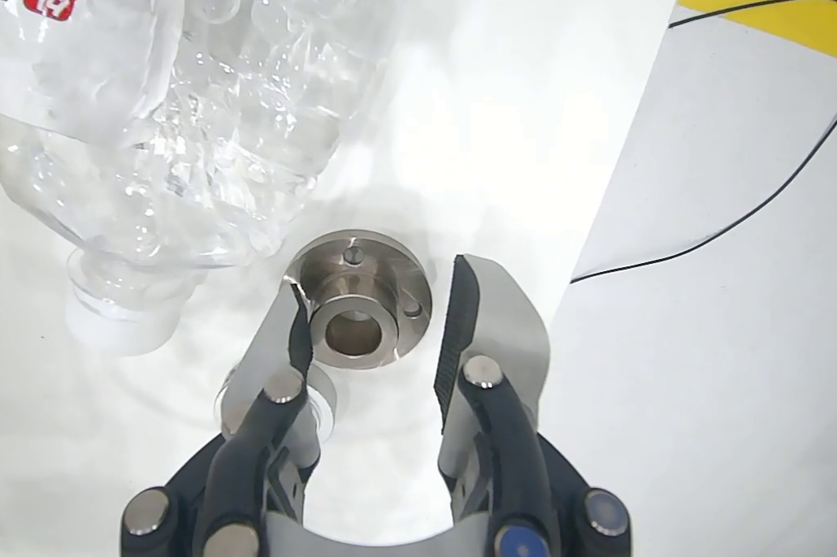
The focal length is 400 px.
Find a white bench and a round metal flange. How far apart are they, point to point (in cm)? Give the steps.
White bench: at (496, 84), depth ≈ 11.3 cm
Round metal flange: at (366, 266), depth ≈ 12.4 cm
Gap in the image plane ≈ 6.6 cm
Depth gap = 12.4 − 11.3 = 1.1 cm
Distance = √(gap in the image plane² + depth gap²) = √(6.6² + 1.1²) = 6.7 cm
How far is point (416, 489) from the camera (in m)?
0.204
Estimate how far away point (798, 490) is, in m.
1.192
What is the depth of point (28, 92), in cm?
6.5
